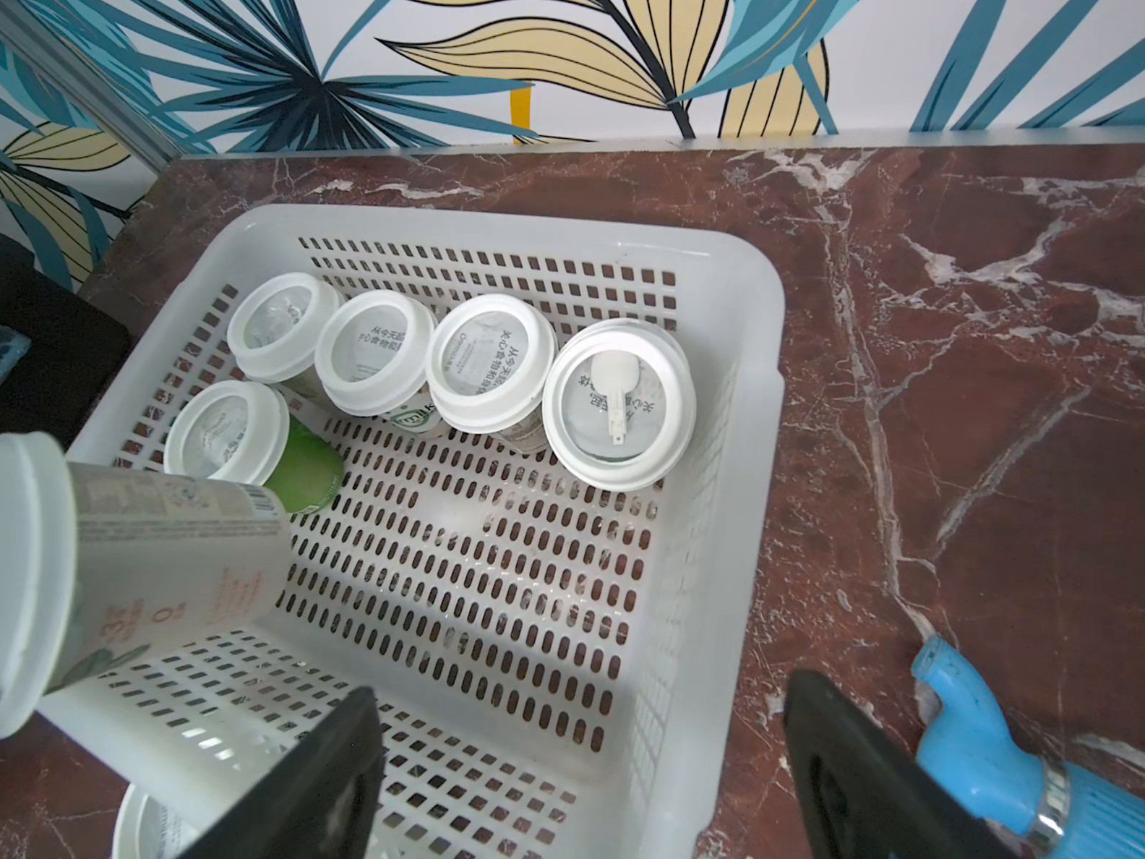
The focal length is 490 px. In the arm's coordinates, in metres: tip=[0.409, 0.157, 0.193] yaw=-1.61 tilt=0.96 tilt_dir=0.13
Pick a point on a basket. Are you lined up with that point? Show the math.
Basket: pixel (533, 607)
Going straight down, the gripper lands at: (648, 694)
Error right in the picture ≈ -0.070 m
Error up in the picture ≈ 0.039 m
Picture right, in the arm's axes = (cos(yaw), sin(yaw)) = (cos(-1.61), sin(-1.61)) = (-0.039, -0.999)
Picture up, in the arm's axes = (-sin(yaw), cos(yaw)) = (0.999, -0.039)
Move = error right × picture right + error up × picture up = -0.070 × (-0.039, -0.999) + 0.039 × (0.999, -0.039) = (0.042, 0.068) m
Target = tip + move = (0.409, 0.157) + (0.042, 0.068) = (0.451, 0.225) m
Distance to move = √(0.042² + 0.068²) = 0.080 m
Lined up (within 0.02 m)? 0.080 ≥ 0.02, so no
